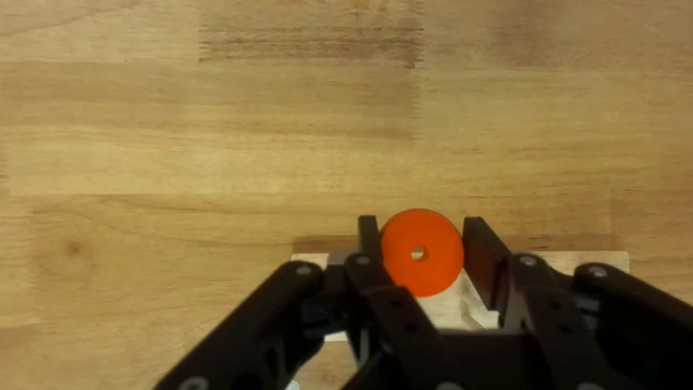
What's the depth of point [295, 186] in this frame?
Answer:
About 244 mm.
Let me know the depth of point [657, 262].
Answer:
I'd say 270 mm.
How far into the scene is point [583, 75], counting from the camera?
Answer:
Maybe 258 mm.
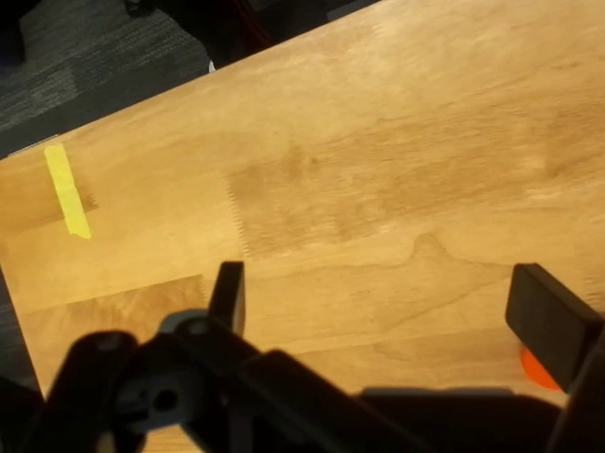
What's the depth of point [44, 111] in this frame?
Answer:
About 1289 mm.
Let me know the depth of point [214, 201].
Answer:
I'd say 383 mm.
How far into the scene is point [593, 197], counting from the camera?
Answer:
Maybe 296 mm.
